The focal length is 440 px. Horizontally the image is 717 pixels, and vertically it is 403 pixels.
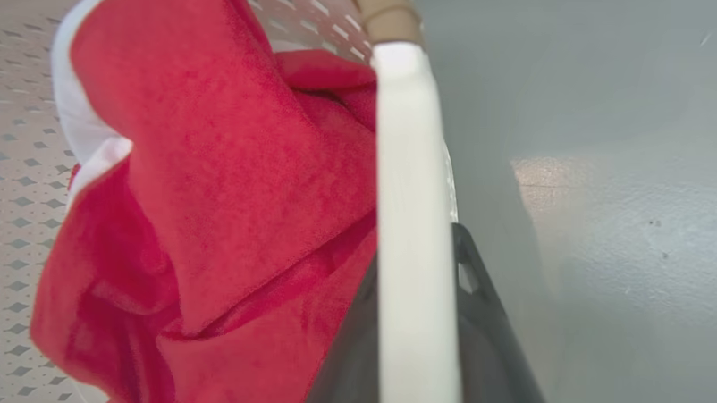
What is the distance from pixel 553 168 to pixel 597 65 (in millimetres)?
53

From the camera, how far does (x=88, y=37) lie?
146 millimetres

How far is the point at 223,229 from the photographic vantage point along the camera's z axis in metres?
0.143

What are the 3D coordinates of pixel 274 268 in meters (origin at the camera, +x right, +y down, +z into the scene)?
(-0.025, 0.020, 0.141)

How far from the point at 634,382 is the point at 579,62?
0.152 m

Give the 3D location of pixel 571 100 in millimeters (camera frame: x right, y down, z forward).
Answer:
(101, -49, 200)

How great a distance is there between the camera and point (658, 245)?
0.178 m

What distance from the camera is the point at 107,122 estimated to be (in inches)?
6.12

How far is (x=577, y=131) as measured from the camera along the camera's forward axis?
0.649 ft

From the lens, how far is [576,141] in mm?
197

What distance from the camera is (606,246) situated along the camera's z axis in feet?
0.614

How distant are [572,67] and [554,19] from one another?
26mm

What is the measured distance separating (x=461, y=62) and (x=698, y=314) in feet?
0.535

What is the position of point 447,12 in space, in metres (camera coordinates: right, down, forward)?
(0.046, -0.098, 0.230)

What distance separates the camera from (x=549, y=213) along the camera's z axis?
0.653ft

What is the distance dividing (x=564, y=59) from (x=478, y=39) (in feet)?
0.145

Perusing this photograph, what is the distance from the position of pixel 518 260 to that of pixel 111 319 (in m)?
0.163

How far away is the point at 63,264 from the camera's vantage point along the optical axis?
15.8cm
